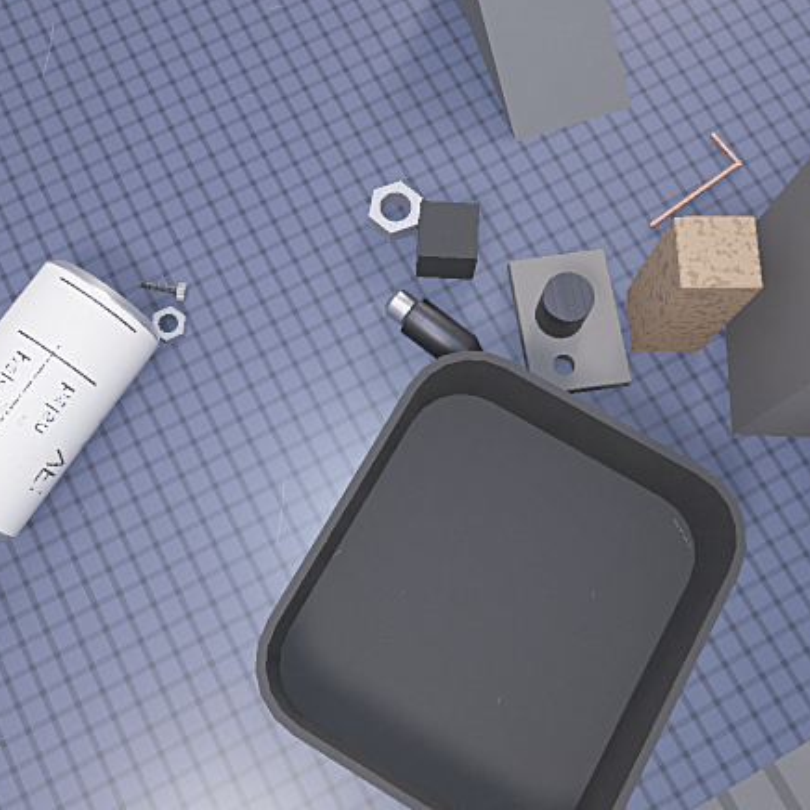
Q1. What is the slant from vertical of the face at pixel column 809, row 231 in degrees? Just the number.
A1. 0

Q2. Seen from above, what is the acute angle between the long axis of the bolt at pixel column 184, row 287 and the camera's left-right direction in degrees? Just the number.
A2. 11

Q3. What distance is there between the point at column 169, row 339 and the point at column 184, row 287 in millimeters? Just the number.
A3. 28

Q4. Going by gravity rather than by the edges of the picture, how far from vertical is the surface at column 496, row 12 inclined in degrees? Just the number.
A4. 65

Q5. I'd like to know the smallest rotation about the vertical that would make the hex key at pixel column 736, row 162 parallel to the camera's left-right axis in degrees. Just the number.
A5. 36

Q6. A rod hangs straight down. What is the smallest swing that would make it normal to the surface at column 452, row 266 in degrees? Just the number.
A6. 89

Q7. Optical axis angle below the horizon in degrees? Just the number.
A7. 76

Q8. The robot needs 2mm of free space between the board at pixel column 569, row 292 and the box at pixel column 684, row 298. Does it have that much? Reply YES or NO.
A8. YES

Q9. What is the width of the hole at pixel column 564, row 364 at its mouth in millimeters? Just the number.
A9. 11

